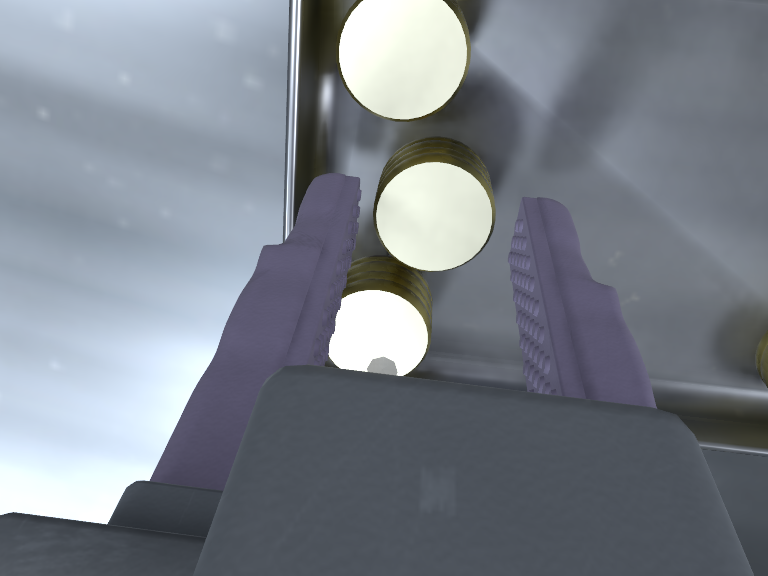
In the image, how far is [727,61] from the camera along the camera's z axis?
6.52 inches

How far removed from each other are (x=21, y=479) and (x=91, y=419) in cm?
4.1

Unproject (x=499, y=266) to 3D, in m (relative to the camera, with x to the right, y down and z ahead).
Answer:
(0.032, -0.006, 0.193)

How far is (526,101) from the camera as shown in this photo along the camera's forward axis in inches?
6.81

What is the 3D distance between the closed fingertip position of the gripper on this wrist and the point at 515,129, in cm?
3.2

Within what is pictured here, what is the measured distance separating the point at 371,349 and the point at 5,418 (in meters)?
0.135

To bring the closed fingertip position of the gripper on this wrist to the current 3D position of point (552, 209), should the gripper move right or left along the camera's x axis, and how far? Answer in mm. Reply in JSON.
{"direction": "right", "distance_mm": 25}

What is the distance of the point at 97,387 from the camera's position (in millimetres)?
225

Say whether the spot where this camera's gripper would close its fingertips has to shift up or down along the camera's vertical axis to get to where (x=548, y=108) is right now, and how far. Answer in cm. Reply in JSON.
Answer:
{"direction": "up", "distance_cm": 2.8}

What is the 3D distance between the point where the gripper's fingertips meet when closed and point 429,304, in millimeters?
30

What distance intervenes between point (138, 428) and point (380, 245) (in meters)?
0.106

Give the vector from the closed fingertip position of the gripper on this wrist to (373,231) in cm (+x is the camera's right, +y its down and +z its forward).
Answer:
(-1.5, 0.1, 2.4)

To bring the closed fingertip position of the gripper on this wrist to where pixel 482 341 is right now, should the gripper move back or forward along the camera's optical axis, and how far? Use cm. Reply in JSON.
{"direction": "forward", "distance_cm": 3.7}

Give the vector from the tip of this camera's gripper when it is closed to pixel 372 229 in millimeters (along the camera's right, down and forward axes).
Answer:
(-16, 1, 24)

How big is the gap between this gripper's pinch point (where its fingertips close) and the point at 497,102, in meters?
0.034

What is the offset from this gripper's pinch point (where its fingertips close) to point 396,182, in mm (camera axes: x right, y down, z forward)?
(-10, -8, -4)

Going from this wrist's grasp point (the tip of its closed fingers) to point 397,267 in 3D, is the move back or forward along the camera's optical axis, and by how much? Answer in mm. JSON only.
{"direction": "forward", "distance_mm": 20}

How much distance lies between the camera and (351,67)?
0.152m

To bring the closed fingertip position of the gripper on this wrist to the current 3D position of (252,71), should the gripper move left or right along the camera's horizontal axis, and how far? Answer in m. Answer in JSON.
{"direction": "left", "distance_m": 0.045}

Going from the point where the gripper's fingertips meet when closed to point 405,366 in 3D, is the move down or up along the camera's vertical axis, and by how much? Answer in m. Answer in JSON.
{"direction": "down", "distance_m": 0.037}
